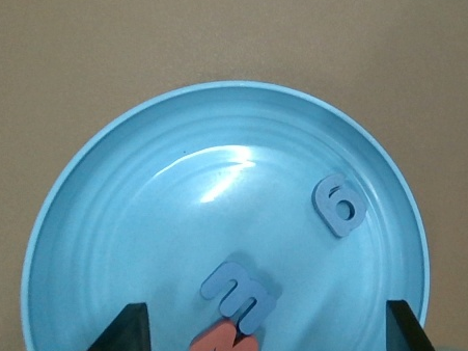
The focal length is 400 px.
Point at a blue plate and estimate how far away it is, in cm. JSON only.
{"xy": [199, 180], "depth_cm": 22.0}
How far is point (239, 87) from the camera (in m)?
0.206
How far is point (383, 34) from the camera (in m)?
0.254
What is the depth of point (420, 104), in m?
0.254
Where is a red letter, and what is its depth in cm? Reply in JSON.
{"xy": [217, 341], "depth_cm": 20.5}
